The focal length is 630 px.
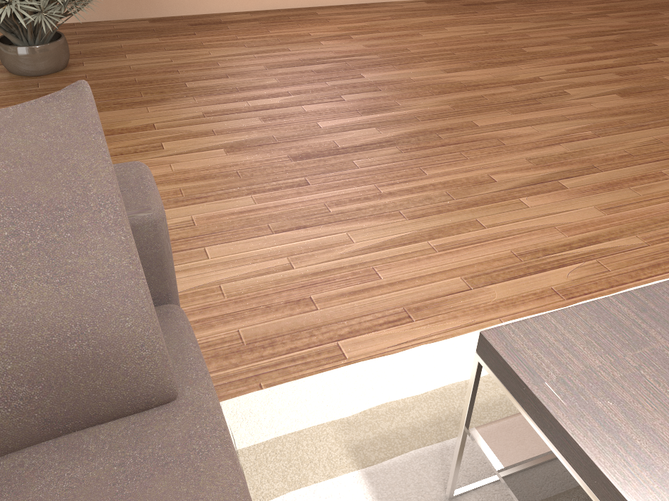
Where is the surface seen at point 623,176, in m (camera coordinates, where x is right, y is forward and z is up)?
(1.43, 3.08, 0.36)

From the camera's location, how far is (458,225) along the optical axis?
2.66 m

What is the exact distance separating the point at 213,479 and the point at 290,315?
46.7 inches

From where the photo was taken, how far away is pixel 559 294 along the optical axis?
2.29 m

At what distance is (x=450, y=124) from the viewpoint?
356 centimetres

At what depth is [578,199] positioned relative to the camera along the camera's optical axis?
2.88m

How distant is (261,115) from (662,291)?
8.65 ft

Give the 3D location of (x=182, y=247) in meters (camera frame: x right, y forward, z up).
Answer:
(-0.60, 2.48, 0.01)

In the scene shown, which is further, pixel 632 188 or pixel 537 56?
pixel 537 56

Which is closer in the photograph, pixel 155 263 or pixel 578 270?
pixel 155 263

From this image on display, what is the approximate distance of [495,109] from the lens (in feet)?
12.4

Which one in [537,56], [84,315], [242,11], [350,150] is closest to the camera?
[84,315]

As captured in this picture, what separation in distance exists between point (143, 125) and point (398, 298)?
1933mm

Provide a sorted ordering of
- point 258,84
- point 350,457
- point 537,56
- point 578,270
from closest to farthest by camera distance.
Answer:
point 350,457 → point 578,270 → point 258,84 → point 537,56

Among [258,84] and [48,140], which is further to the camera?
[258,84]

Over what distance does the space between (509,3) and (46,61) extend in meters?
4.24

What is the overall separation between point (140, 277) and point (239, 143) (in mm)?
2323

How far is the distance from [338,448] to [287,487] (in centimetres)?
18

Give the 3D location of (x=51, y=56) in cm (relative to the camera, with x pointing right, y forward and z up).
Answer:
(-179, 398, 123)

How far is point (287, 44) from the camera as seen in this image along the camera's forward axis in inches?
187

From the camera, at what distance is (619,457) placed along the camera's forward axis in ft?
3.34

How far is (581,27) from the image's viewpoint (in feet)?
17.7

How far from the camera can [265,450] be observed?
5.51 ft
